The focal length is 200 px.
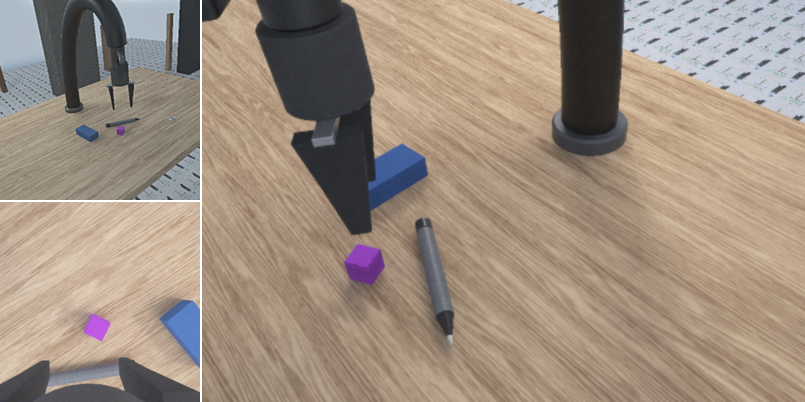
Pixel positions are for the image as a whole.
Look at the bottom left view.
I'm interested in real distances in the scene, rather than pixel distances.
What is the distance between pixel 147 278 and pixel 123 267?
0.118ft

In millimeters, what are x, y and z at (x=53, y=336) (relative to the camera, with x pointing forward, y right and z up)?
(258, -62, -46)

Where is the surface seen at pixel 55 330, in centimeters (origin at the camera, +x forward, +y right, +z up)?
(25.7, -5.9, -3.7)

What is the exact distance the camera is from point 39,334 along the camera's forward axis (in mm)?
256

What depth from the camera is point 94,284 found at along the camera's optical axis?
0.258m

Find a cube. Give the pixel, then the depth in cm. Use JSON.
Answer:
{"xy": [97, 327], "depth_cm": 23.7}

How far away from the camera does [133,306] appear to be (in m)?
0.263

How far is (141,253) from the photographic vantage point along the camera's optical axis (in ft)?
0.853

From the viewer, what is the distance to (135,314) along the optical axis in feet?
0.866

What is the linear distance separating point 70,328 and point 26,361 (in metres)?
0.074

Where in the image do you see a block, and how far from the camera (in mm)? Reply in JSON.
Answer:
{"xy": [195, 334], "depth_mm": 244}

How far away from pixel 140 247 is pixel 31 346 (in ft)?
0.640

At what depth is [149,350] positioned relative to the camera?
0.879ft

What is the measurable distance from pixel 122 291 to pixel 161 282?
54mm

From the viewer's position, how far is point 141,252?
26.0 centimetres

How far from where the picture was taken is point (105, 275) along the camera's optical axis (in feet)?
0.847

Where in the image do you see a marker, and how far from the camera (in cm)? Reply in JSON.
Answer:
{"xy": [84, 374], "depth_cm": 24.7}
